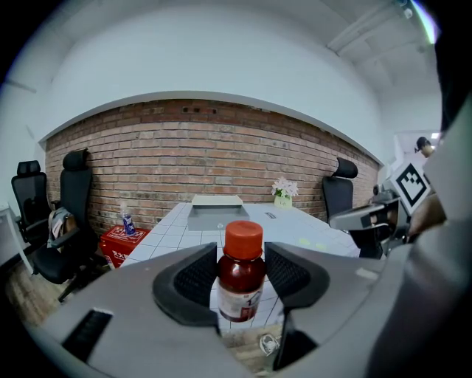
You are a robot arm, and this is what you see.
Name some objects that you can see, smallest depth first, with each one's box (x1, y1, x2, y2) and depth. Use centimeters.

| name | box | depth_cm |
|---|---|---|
| gray box | [187, 205, 250, 231] | 38.8 |
| white flower pot | [274, 196, 292, 208] | 71.5 |

